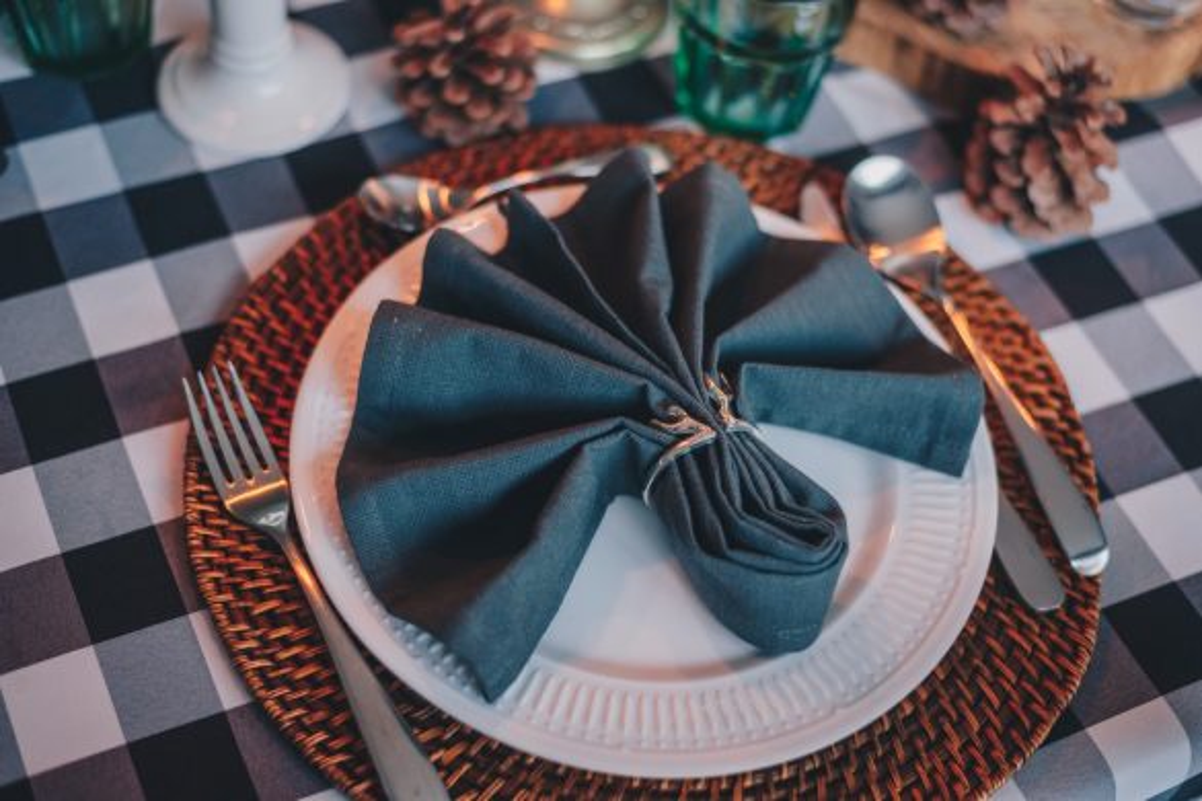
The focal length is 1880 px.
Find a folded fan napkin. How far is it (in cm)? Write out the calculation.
Position in the image: (596, 395)
Edge pixels: (337, 487), (923, 339)
Size in the image = sqrt((923 - 337)^2 + (487 - 339)^2) = 604 px
Actual size: about 22.5 cm
Depth = focal length * actual size / size in the image = 1880 * 22.5 / 604 = 70.0 cm
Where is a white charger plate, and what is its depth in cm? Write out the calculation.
Position in the image: (648, 606)
Edge pixels: (296, 508), (944, 650)
Size in the image = sqrt((944 - 296)^2 + (650 - 508)^2) = 663 px
Actual size: about 24.4 cm
Depth = focal length * actual size / size in the image = 1880 * 24.4 / 663 = 69.2 cm
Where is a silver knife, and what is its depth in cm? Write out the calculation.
Position in the image: (1009, 520)
Edge pixels: (804, 187), (1055, 606)
Size in the image = sqrt((1055 - 804)^2 + (606 - 187)^2) = 488 px
Actual size: about 19.1 cm
Depth = focal length * actual size / size in the image = 1880 * 19.1 / 488 = 73.6 cm
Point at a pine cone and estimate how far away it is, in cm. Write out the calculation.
Position in the image: (1044, 146)
Edge pixels: (1011, 226), (1081, 54)
Size in the image = sqrt((1081 - 1011)^2 + (226 - 54)^2) = 186 px
Actual size: about 8.4 cm
Depth = focal length * actual size / size in the image = 1880 * 8.4 / 186 = 84.9 cm
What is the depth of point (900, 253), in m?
0.827
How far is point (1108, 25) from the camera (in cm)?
90.9
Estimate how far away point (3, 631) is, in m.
0.708
